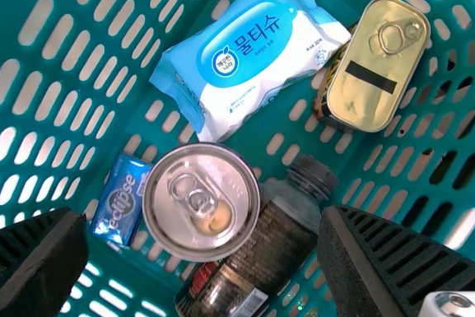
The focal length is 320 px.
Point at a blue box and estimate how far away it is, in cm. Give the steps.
Position in the image: (118, 216)
Opposite edges: (109, 240), (139, 160)
Size in pixels = sqrt((139 - 109)**2 + (240 - 160)**2) = 85 px
Physical size ~ 7.3 cm
Distance from the camera = focal length * physical size / size in pixels = 320 * 7.3 / 85 = 27.5 cm
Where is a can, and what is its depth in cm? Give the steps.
Position in the image: (202, 191)
Opposite edges: (190, 259), (213, 144)
Size in pixels = sqrt((213 - 190)**2 + (259 - 144)**2) = 117 px
Physical size ~ 5.4 cm
Distance from the camera = focal length * physical size / size in pixels = 320 * 5.4 / 117 = 14.8 cm
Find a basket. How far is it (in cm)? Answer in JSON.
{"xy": [58, 96], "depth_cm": 19.3}
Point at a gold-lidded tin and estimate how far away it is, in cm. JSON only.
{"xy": [365, 84], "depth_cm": 24.9}
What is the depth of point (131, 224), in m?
0.274
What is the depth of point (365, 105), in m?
0.251
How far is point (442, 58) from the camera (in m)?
0.244
